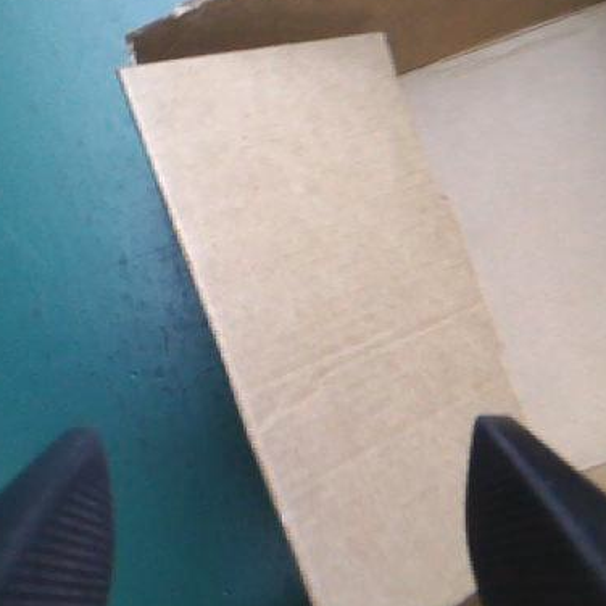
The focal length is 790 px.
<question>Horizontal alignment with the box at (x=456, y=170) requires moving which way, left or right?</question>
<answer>Right</answer>
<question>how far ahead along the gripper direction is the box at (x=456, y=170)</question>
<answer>21.6 cm</answer>
